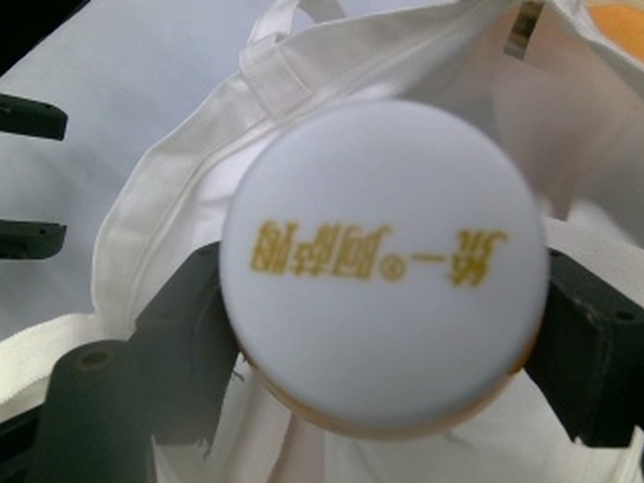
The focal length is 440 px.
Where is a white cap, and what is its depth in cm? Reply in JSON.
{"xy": [385, 252], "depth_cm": 7.4}
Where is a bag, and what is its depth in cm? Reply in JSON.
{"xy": [640, 176], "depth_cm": 17.1}
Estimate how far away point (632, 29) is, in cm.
17.2
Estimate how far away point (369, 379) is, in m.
0.070
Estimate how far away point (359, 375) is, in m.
0.070
